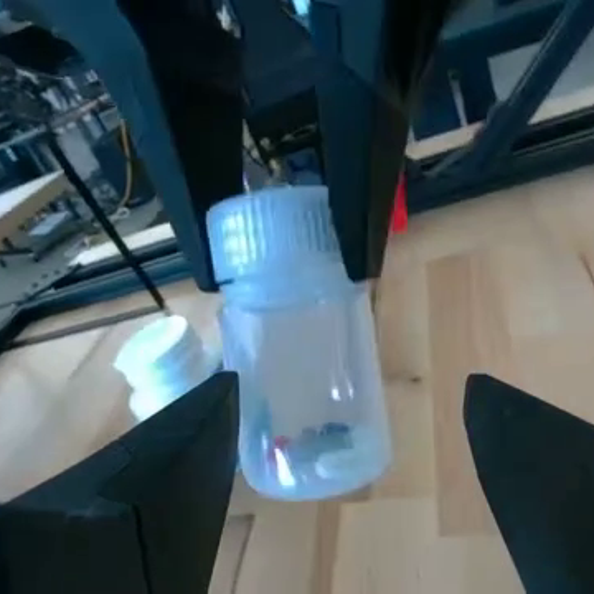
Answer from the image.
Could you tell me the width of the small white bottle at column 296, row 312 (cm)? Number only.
3.2

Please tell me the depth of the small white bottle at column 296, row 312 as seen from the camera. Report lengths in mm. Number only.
105

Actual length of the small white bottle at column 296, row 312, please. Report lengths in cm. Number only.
6.4

